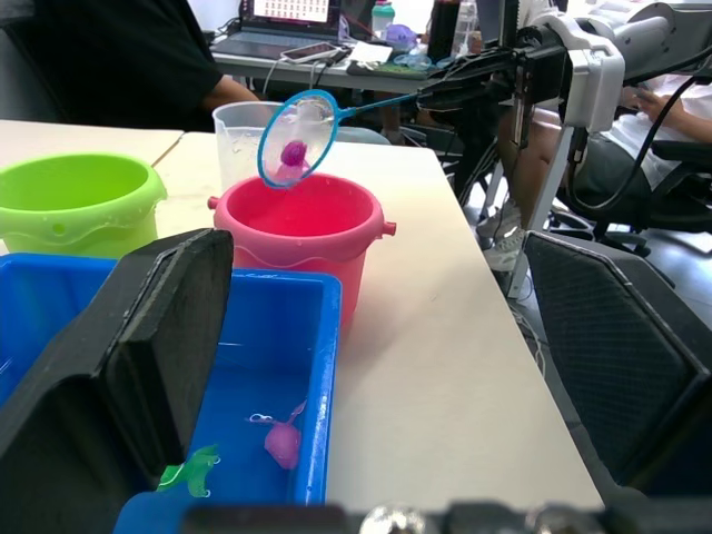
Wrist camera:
(1) Estimate, in the real 3D scene, the distance from point (698, 374) to point (227, 48).
Solution: 1394 millimeters
(2) Depth of point (77, 248) from the viewer?
Solution: 266 millimeters
(3) Could you estimate how far point (227, 48) is from the camera?
Solution: 1229 millimeters
(4) Based on this photo, what's the distance between point (622, 31) and point (688, 167)?
Solution: 1095 millimeters
(5) Work out how far point (317, 238) is from the camera's viewpoint.
Solution: 254 millimeters
(6) From the camera, how far is point (688, 167)?
Solution: 1165 millimeters
(7) Which object lies further away from the lens, point (698, 374) or point (622, 31)?
Solution: point (622, 31)
(8) How far is point (82, 99) from me, looking through this camera?
Solution: 860 millimeters
